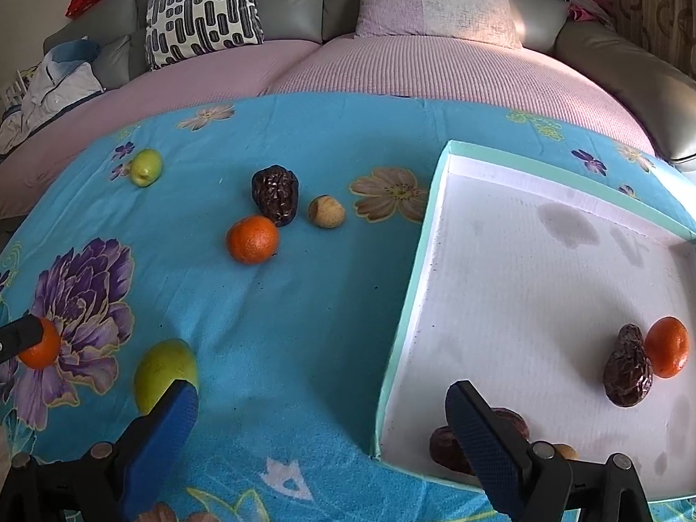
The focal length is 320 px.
- Find the depth of the floral cloth seen at 275,514. Give it in cm. Roughly is fine. Return JSON.
- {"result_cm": 13}
- Would the orange seen at 252,240 go between two walls 6cm apart? Return JSON.
- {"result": true}
- How far is the nut seen at 327,212 from where the picture was taken (cm)? Roughly is fine. Return JSON.
- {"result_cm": 22}
- How far away does the orange seen at 252,240 sit from the point where this was shot (cm)? Roughly is fine. Return JSON.
- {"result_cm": 20}
